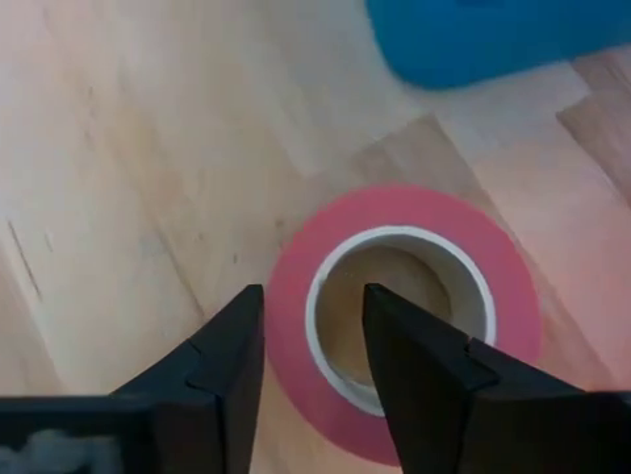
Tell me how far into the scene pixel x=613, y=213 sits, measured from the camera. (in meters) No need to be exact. 0.13 m
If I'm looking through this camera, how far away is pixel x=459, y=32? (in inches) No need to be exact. 5 in
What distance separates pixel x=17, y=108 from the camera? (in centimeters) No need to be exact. 13 cm
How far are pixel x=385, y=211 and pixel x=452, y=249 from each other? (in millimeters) 17 mm
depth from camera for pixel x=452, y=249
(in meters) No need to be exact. 0.10 m
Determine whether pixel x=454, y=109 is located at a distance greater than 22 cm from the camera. nope
